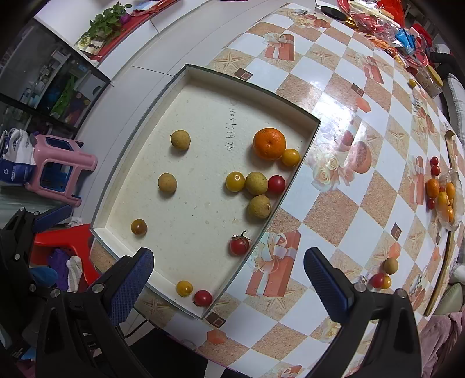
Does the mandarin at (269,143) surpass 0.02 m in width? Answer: Yes.
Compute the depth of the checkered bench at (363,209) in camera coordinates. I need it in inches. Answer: 7.8 in from the camera.
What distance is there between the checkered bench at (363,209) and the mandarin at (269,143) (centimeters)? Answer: Somewhere around 16.3 cm.
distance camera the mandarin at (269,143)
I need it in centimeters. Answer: The mandarin at (269,143) sits about 18.8 cm away.
